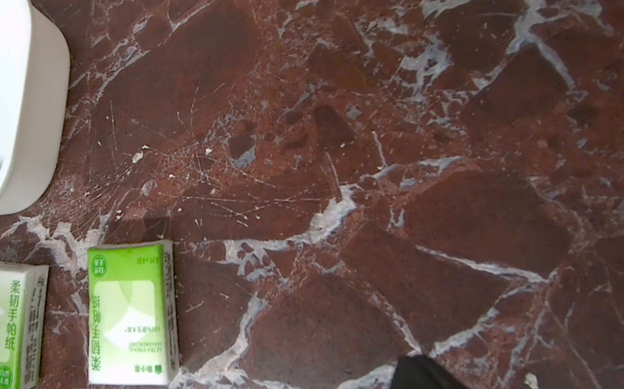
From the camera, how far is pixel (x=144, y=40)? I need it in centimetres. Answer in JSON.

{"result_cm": 28.5}

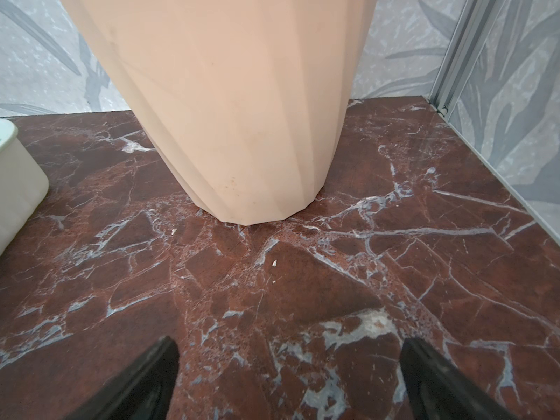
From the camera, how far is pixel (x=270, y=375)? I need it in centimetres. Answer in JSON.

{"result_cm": 15.0}

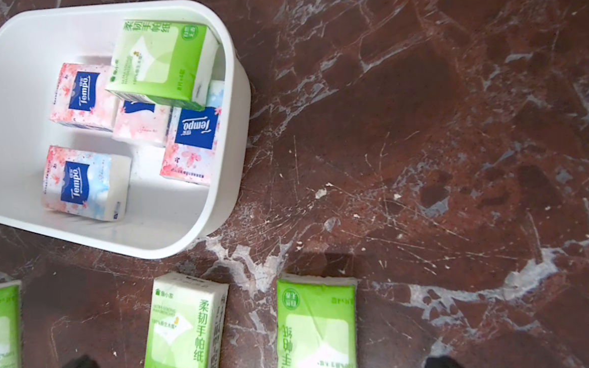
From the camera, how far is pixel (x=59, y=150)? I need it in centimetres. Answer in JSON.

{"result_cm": 28.0}

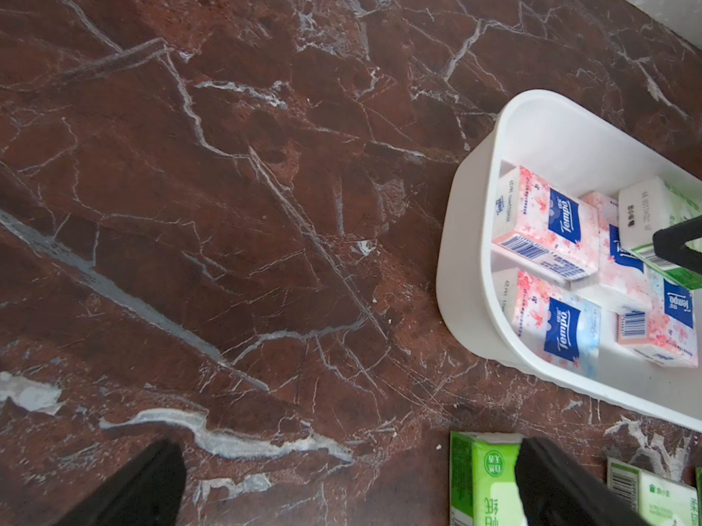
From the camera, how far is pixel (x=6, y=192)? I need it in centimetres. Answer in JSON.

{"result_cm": 16.9}

